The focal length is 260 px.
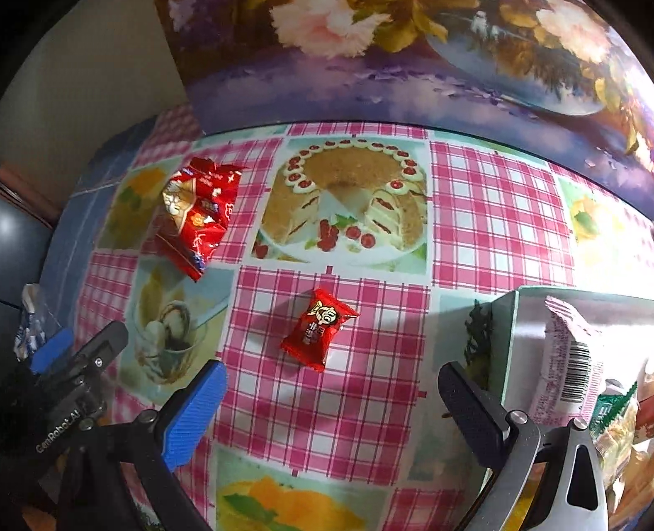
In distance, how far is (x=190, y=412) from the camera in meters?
0.07

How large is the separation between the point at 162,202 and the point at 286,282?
0.11 meters

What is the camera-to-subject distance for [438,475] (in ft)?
0.33

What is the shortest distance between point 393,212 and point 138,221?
24.8 cm

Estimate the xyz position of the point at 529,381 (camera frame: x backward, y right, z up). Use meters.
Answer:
(-0.104, 0.122, -0.066)

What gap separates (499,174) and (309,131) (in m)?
0.16

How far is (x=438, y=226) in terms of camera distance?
0.498 ft

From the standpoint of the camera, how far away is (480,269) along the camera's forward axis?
137 millimetres

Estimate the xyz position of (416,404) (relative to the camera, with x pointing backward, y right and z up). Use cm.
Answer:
(-11.9, 4.9, -7.6)

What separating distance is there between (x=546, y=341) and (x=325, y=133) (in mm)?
229

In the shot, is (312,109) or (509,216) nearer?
(509,216)

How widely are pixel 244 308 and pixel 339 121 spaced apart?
176 millimetres

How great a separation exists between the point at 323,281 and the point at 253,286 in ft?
0.15

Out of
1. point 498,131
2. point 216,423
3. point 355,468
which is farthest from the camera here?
point 498,131

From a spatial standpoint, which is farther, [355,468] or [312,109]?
[312,109]

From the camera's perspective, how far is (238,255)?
0.17m

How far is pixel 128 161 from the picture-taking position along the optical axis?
275 mm

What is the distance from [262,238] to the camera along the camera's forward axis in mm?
171

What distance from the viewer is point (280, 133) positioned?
21.2 cm

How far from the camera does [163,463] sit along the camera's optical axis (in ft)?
0.13

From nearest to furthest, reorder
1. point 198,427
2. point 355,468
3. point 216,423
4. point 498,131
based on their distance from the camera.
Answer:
point 198,427 → point 355,468 → point 216,423 → point 498,131

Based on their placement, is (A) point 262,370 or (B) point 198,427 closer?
(B) point 198,427

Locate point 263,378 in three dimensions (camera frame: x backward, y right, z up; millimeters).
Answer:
(-139, -39, -67)
